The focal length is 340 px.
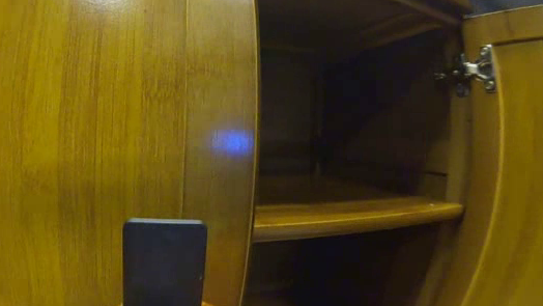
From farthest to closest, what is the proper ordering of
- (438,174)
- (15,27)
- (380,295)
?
1. (380,295)
2. (438,174)
3. (15,27)

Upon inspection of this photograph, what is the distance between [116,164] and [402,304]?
16.50 inches

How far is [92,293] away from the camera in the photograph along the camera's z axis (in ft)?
0.530

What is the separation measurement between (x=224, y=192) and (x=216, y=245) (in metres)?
0.032

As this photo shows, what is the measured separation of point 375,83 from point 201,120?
389 mm

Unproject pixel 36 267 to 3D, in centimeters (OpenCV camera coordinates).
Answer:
(-13.5, 8.1, 15.1)

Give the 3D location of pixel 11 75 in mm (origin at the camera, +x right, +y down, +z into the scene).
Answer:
(-143, -54, 141)

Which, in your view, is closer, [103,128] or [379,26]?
[103,128]

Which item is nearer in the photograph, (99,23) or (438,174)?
(99,23)

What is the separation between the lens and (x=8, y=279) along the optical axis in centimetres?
14.4

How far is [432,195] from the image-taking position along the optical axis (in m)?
0.366

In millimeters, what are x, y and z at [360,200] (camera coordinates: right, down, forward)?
(97, 55, 345)

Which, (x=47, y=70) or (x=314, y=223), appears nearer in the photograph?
(x=47, y=70)

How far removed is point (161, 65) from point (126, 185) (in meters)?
0.077

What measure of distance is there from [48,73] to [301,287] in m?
0.625

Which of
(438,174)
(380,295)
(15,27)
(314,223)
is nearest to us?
(15,27)

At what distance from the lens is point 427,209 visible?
1.007ft

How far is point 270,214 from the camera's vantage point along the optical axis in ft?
0.868

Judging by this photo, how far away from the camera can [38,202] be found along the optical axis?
0.494ft

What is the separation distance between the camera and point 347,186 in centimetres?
45.2

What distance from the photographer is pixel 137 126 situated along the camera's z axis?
16.5 cm

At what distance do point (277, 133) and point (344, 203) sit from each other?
296 millimetres

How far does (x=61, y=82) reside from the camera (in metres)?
0.151
